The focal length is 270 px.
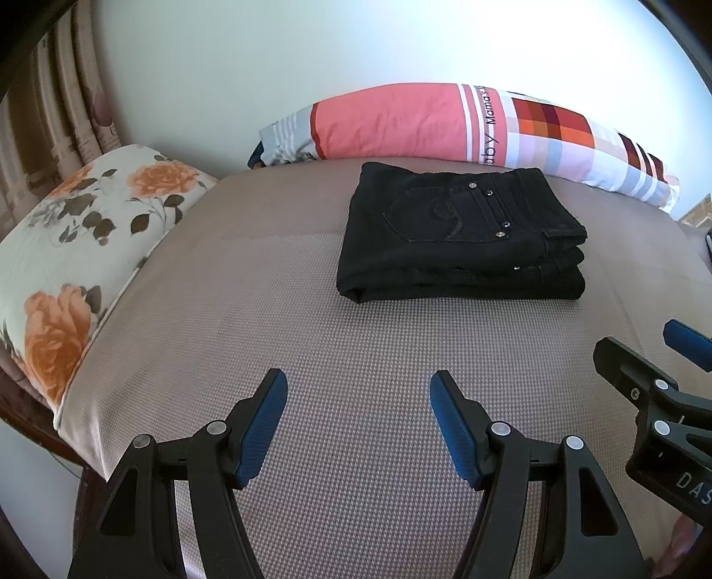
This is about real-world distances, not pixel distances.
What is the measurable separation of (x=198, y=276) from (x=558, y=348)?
16.37 inches

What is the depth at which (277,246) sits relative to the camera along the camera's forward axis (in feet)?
1.087

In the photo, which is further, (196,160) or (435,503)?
(196,160)

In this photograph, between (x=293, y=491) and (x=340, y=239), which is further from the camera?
(x=340, y=239)

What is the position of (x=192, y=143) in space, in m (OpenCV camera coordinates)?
(-0.467, -0.450, 0.581)

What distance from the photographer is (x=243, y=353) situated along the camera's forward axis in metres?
0.235

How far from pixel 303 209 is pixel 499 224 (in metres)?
0.269

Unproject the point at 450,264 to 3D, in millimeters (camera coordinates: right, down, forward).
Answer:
(82, -32, 227)

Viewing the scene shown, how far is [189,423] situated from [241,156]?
25.91 inches

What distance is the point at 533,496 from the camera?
124 mm

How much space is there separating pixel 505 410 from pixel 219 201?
1.814 feet

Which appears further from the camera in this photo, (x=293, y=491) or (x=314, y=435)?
(x=314, y=435)

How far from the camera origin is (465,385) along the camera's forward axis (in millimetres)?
191

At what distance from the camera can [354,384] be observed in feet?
0.672

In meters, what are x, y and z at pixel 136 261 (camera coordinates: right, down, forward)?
(-0.382, -0.069, 0.360)

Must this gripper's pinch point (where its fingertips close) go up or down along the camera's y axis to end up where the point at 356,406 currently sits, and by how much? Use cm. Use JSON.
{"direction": "down", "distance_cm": 4.3}

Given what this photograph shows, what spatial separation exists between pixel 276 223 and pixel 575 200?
19.92 inches

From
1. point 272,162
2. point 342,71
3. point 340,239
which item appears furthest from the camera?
point 272,162

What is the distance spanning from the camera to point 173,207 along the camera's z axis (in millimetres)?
439

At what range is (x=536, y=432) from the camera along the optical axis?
15.4 cm

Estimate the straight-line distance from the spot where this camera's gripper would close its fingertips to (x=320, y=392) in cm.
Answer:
8.6

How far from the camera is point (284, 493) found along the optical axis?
0.152 metres

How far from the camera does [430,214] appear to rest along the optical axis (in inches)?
11.55

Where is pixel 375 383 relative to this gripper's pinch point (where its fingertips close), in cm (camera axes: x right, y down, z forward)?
(1.5, 2.8, 7.3)

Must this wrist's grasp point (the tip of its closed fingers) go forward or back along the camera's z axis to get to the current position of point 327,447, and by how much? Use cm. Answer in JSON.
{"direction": "forward", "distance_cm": 4.4}

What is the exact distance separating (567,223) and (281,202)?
1.316 feet

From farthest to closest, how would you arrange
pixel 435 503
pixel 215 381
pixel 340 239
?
pixel 340 239 > pixel 215 381 > pixel 435 503
